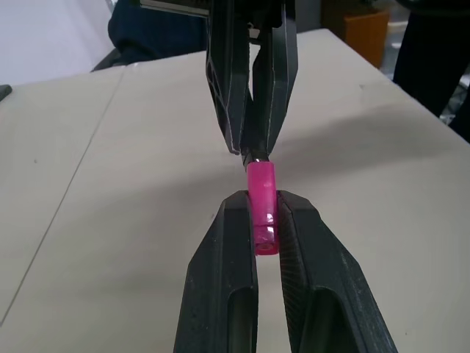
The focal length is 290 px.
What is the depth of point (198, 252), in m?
0.07
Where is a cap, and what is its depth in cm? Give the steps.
Pixel: (261, 207)
Endpoints: (260, 160), (266, 255)
Span in pixels = √((266 − 260)² + (255 − 160)²) = 95 px
Actual span ≈ 3.1 cm
Depth = focal length × actual span ÷ span in pixels = 290 × 3.1 ÷ 95 = 9.5 cm
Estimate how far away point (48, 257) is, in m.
0.24
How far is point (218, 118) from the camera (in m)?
0.11
